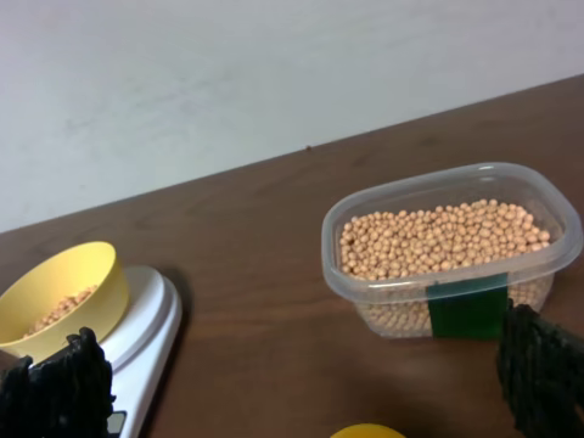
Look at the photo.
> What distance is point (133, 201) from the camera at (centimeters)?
66.7 centimetres
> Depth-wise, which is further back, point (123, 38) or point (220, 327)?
Point (123, 38)
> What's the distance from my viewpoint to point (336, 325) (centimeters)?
31.8 centimetres
